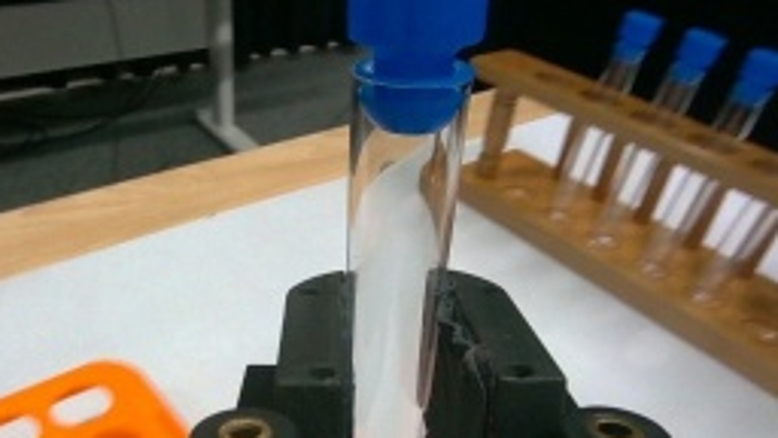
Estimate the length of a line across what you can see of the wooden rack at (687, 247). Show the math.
Real size ≈ 9.0 cm
Edge pixels: (657, 322), (731, 142)
Size in the image = √((731 - 657)² + (322 - 142)²) = 195 px
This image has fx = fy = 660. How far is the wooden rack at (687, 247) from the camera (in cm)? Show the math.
Depth = focal length × real size / size in the image = 660 × 9.0 / 195 = 30.5 cm
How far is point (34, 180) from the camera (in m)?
1.616
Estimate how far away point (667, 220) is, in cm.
40.6
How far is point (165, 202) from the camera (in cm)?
42.8
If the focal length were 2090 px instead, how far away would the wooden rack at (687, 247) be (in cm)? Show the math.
Depth = focal length × real size / size in the image = 2090 × 9.0 / 195 = 96.5 cm
